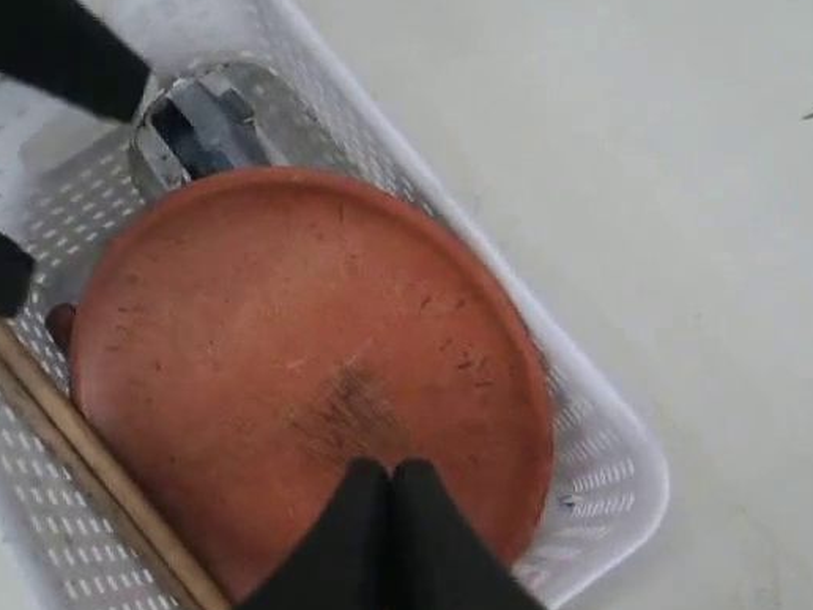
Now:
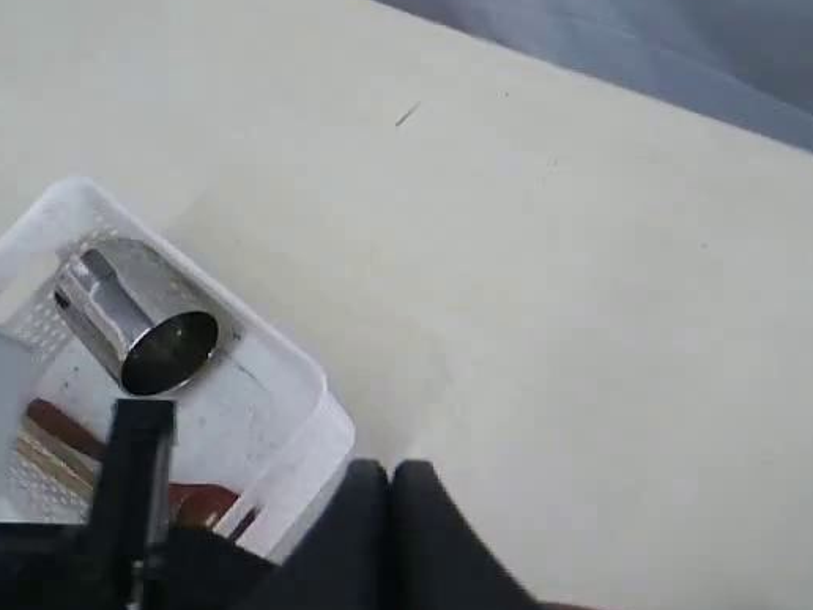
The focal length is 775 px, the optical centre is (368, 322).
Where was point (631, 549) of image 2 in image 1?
out of view
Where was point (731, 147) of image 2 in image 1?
out of view
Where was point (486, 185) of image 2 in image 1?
out of view
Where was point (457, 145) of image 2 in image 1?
out of view
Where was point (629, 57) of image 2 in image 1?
out of view
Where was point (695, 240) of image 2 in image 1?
out of view
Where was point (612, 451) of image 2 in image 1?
out of view
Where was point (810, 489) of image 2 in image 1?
out of view
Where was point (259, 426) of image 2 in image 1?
hidden
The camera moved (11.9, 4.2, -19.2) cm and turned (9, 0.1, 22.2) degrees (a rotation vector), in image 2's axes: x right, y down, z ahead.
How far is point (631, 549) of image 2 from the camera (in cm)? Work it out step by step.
In image 1: out of view, so can't triangulate
Depth ≈ 37.6 cm
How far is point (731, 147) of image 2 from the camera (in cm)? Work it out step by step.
In image 1: out of view, so can't triangulate
Depth ≈ 43.7 cm
